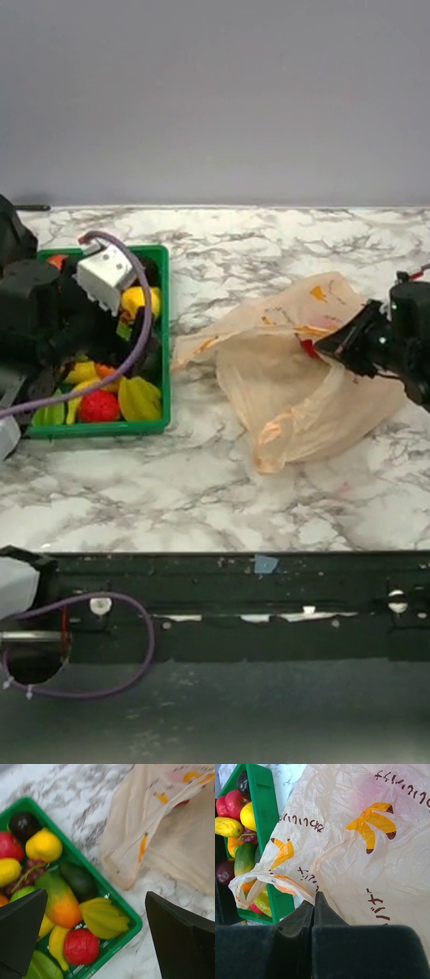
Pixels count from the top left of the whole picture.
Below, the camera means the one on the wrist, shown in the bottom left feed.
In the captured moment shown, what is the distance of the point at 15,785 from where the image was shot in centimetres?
46.6

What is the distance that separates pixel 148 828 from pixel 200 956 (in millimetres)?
214

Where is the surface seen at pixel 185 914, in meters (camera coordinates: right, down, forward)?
(0.042, 0.023, 0.094)

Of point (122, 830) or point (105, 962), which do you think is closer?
point (105, 962)

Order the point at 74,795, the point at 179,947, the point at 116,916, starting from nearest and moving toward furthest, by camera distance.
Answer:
the point at 179,947
the point at 116,916
the point at 74,795

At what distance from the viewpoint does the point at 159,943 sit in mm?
109

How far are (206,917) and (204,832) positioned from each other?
0.196 meters

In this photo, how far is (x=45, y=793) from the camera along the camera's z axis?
457 mm

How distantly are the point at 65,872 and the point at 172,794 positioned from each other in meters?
0.244

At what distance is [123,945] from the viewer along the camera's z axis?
0.980ft

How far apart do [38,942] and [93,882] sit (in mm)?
166

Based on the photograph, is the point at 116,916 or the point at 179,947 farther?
the point at 116,916

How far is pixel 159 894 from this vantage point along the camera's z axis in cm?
38.4

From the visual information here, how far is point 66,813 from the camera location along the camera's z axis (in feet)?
1.443

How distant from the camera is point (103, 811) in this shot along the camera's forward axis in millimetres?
440

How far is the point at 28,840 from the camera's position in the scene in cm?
35.4

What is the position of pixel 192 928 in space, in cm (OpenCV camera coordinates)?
(3.6, 2.4, 7.4)
